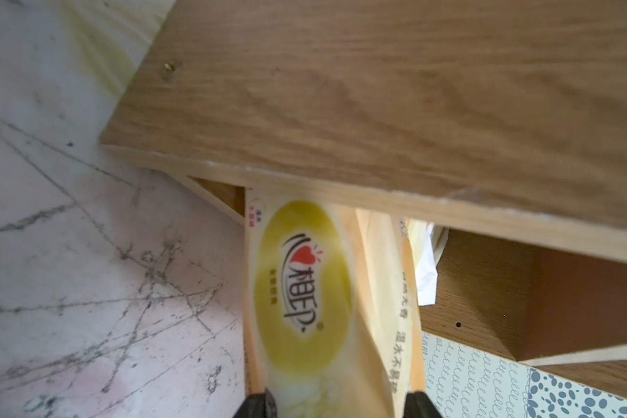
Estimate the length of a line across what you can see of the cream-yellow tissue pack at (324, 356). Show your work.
Real size ≈ 4.8 cm
Endpoints: (245, 356), (411, 356)
Apparent size = 411 - 245 = 166 px
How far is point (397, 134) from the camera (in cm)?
6.4
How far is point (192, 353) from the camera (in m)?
0.151
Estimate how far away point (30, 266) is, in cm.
9.1
